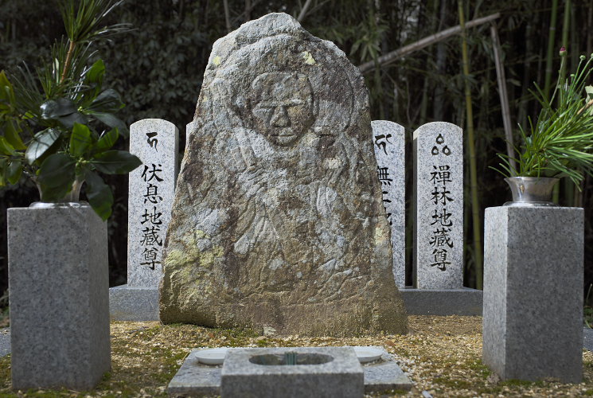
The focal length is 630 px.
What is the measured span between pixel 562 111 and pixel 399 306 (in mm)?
1435

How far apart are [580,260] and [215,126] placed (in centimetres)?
207

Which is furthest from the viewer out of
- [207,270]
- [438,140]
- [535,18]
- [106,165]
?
[535,18]

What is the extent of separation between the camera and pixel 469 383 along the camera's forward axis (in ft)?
8.51

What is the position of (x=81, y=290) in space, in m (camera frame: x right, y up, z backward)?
(-0.85, -0.37, -2.49)

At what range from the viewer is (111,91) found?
2.76m

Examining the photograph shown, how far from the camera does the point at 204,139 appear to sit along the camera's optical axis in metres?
3.64

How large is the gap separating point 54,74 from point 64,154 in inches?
17.0

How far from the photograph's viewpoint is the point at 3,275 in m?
6.63

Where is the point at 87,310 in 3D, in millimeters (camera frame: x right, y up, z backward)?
(-830, -442, -2494)

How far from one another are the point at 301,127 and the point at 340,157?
0.28 meters

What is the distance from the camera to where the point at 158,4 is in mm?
6594

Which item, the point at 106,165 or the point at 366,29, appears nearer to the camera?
the point at 106,165

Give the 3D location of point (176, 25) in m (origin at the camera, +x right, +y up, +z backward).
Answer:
(-1.21, 1.75, -6.32)

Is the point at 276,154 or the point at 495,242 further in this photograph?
the point at 276,154

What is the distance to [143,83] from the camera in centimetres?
652

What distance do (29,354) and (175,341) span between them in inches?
38.0

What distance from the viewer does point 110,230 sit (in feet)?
21.2

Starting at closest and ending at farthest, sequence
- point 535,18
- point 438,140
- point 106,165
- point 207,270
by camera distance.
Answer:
point 106,165
point 207,270
point 438,140
point 535,18

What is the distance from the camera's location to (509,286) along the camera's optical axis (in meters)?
2.60

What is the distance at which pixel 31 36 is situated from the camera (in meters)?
6.82

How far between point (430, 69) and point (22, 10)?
4.26 meters

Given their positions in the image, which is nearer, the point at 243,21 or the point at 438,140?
the point at 438,140
